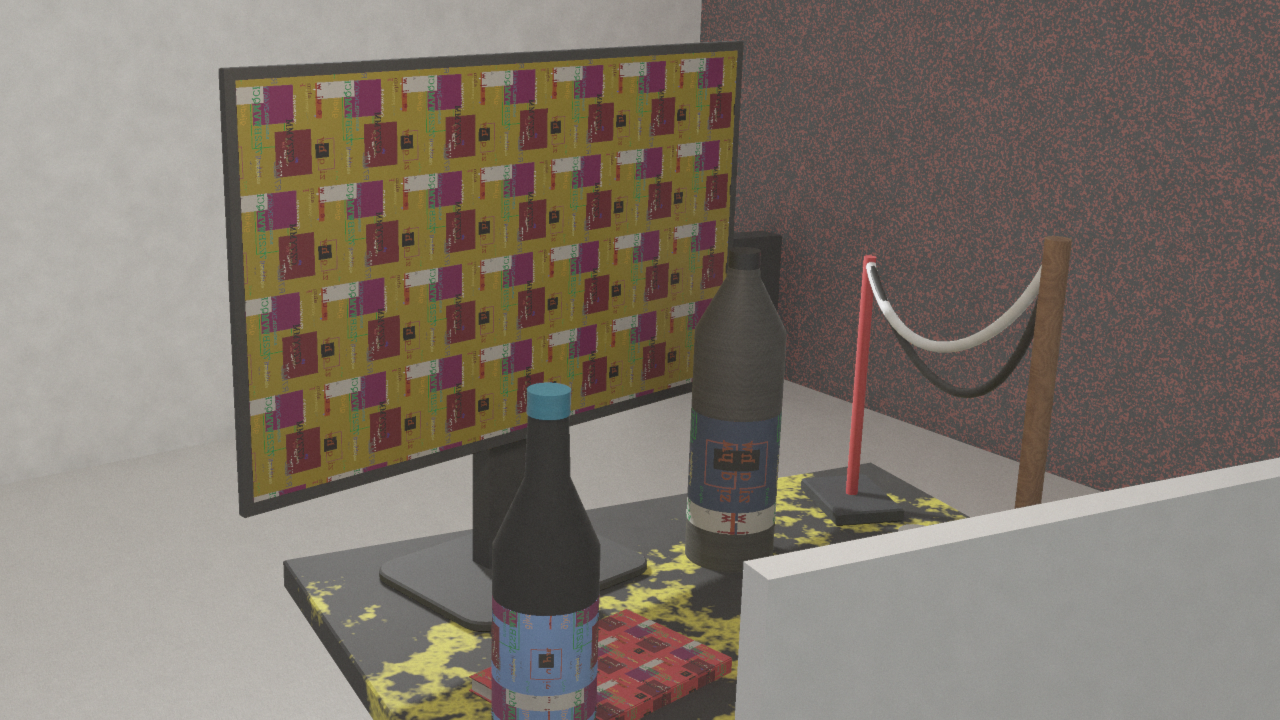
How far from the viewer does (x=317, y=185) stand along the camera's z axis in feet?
3.899

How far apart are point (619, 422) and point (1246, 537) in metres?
3.416

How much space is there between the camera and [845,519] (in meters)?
1.584

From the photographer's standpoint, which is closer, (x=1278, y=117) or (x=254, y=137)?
(x=254, y=137)

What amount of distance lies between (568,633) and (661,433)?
3054 millimetres

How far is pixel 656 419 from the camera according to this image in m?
4.202

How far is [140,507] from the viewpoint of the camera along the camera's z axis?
3.482 metres

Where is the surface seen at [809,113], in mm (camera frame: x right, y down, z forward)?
(489, -711, 4345)

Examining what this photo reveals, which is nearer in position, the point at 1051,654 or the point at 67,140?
the point at 1051,654

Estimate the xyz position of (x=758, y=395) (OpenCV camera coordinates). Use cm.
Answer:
(11.2, 3.3, 141.8)

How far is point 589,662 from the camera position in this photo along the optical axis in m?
1.061

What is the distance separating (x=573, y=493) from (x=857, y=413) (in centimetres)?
63.3

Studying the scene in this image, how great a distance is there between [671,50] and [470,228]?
0.925 ft

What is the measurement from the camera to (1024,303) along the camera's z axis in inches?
49.21

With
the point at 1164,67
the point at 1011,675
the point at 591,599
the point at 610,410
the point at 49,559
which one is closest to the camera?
the point at 1011,675

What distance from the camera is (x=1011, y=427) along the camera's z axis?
3966 millimetres

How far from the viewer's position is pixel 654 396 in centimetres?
152.8
